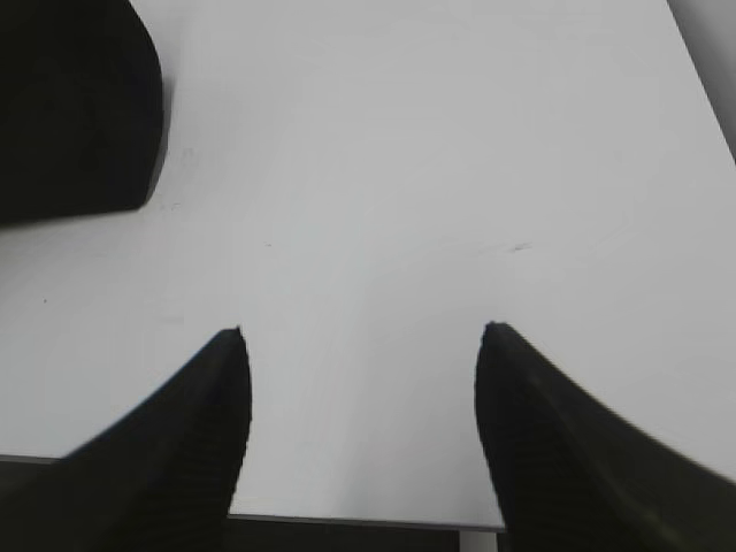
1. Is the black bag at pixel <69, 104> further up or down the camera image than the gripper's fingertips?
In the camera image, the black bag at pixel <69, 104> appears further up.
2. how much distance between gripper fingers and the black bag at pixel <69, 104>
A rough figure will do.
About 32 centimeters straight-line.
